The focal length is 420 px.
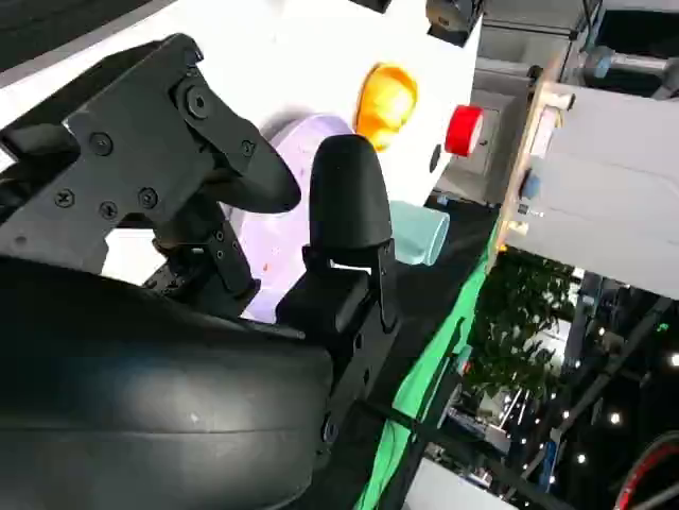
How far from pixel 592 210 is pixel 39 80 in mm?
2381

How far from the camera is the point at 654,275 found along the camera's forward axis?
2151 millimetres

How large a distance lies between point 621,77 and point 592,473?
14.113 ft

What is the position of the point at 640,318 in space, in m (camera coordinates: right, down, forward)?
(3.080, 0.604, 4.220)

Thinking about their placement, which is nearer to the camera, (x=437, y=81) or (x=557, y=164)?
(x=437, y=81)

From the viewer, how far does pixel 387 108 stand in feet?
1.488

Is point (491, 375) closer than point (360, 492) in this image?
No

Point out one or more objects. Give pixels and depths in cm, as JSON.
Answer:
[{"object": "plate", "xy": [274, 249], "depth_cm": 37.7}, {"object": "mug", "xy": [419, 233], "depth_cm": 59.4}]

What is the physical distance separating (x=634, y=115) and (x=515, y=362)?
8.739 ft

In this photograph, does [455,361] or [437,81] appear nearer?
[437,81]

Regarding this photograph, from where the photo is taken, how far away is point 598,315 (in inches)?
174.20

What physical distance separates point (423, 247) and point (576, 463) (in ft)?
17.430

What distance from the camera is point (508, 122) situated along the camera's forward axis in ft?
6.787

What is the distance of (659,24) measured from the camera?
227.6 centimetres

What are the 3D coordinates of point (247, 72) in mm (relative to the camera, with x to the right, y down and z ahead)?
(-63, -127, 282)

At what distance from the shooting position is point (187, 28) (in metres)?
0.229

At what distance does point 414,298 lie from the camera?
1.035 m

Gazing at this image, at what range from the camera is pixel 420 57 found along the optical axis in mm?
563
